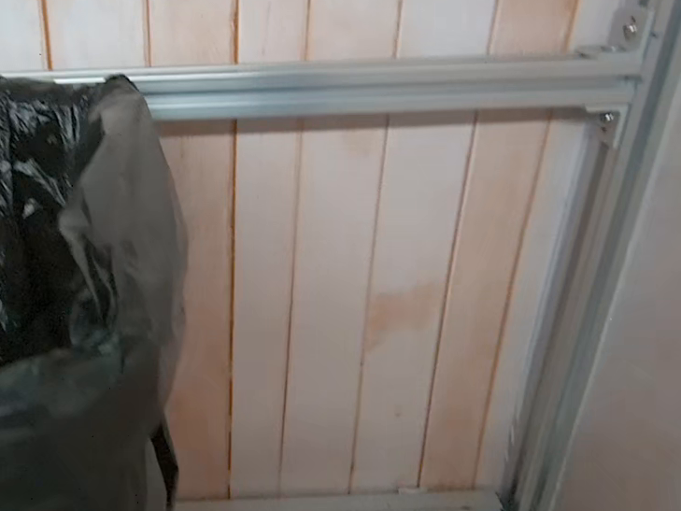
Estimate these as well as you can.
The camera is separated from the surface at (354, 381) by 612 millimeters.
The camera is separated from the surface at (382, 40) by 482 millimeters.
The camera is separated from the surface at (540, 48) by 515 millimeters.
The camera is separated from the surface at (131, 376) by 147 millimeters.
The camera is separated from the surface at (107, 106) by 301 millimeters.
